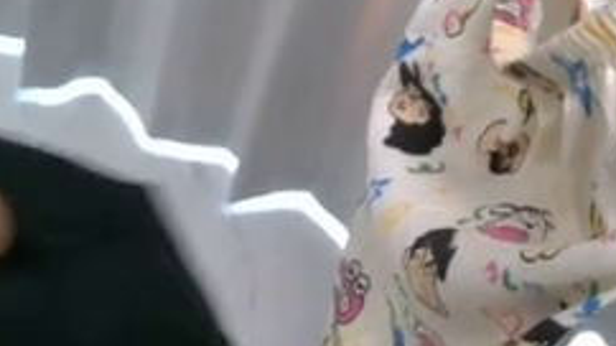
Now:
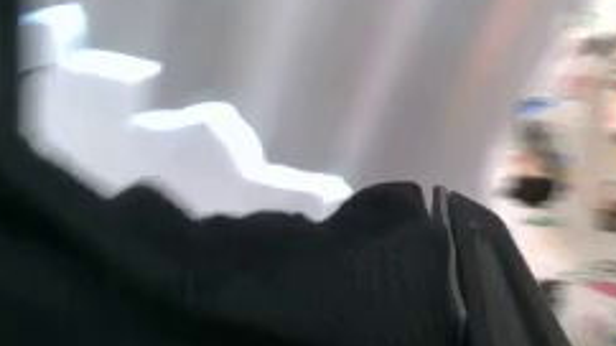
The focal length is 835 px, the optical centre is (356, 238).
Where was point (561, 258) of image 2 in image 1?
[450, 205]
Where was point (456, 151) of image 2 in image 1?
[348, 116]
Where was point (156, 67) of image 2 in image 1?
[23, 45]
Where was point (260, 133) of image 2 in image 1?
[141, 108]
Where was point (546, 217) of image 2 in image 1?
[430, 164]
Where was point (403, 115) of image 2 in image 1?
[292, 81]
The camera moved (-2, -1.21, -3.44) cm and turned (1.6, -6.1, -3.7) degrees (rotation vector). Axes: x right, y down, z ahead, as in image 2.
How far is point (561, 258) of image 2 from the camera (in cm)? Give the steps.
Same point in image 1: (450, 205)
Lens distortion: small
With the camera's turn undone = (450, 205) rotated by (-1.6, 6.1, 3.7) degrees = (543, 237)
Parallax in y = 237 - 258 = -21 px
Pixels from centre = 237 - 238 = -1 px
Depth = (focal length * move down - pixels from centre * move ahead) / parallax = (835 * (-1.21) - (-1) * (-3.44)) / (-21) = (-1010.35 - 3.44) / (-21) = -1013.79 / (-21) = 48.3 cm
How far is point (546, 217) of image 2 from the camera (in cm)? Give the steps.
Same point in image 1: (430, 164)
Lens distortion: small
With the camera's turn undone = (430, 164) rotated by (-1.6, 6.1, 3.7) degrees = (524, 194)
Parallax in y = 194 - 217 = -23 px
Pixels from centre = 194 - 238 = -44 px
Depth = (focal length * move down - pixels from centre * move ahead) / parallax = (835 * (-1.21) - (-44) * (-3.44)) / (-23) = (-1010.35 - 151.36) / (-23) = -1161.71 / (-23) = 50.5 cm
